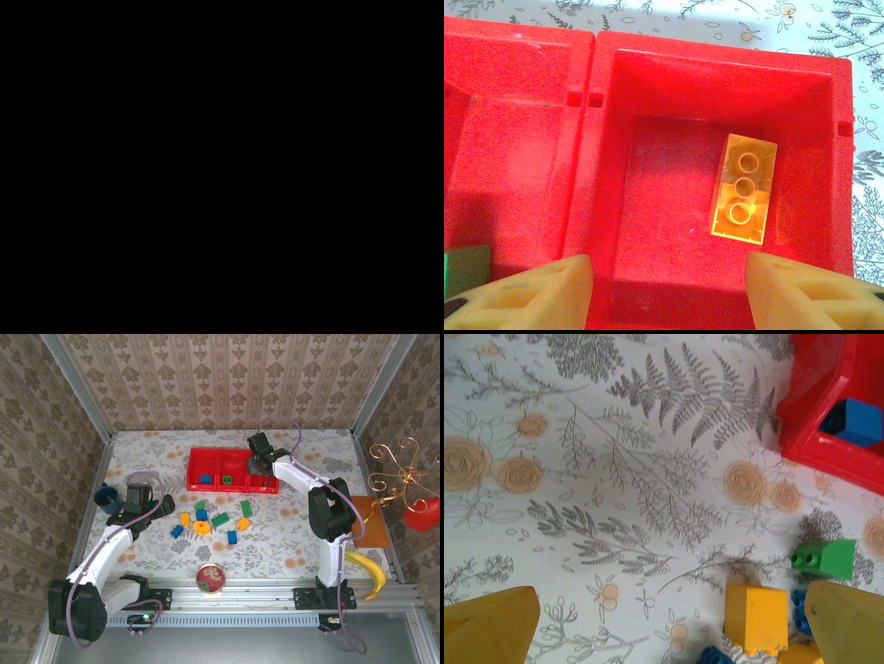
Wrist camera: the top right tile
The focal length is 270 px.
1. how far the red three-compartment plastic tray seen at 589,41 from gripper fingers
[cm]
~10.4 cm
